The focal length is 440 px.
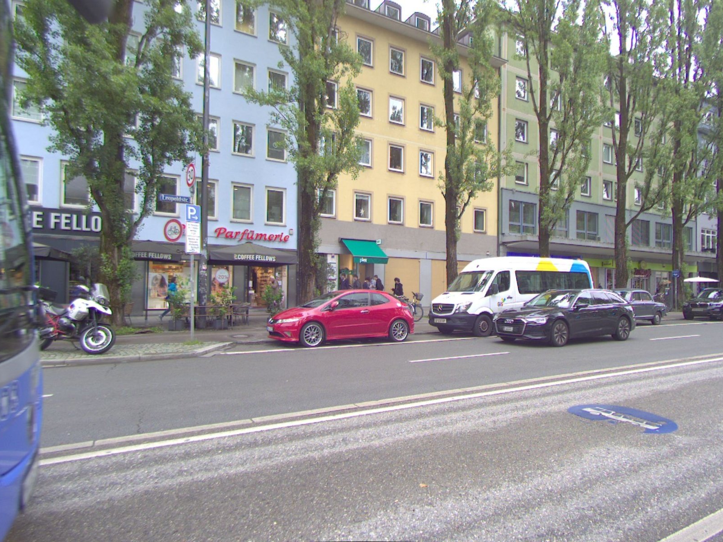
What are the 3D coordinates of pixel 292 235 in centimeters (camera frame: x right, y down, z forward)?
(-356, -175, 2302)

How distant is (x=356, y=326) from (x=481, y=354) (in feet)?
12.0

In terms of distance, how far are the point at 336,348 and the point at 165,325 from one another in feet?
20.2

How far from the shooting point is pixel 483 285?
46.3 ft

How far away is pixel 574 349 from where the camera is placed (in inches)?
403

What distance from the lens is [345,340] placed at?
470 inches

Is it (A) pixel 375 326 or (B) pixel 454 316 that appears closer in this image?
(A) pixel 375 326

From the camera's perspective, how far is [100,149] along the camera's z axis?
1233 centimetres

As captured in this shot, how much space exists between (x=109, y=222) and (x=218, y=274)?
7760 millimetres

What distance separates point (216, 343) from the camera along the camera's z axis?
10.9m

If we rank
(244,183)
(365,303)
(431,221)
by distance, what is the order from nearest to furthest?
(365,303) → (244,183) → (431,221)

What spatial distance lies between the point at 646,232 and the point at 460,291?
1318 inches

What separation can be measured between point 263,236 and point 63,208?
8.26 metres

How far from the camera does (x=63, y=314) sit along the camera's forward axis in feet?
30.7

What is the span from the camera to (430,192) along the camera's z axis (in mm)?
27454

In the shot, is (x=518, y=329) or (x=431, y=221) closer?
(x=518, y=329)

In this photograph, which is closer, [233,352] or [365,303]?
[233,352]

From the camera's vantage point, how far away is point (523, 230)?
28939mm

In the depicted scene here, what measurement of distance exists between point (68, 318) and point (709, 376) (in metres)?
11.6

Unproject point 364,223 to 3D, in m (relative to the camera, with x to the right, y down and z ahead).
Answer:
(0.16, -2.57, 25.09)

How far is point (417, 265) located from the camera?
26.8 m

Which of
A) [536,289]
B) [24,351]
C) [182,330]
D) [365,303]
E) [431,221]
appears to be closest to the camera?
[24,351]

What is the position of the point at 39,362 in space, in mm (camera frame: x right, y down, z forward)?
(-6054, 1647, 8443)
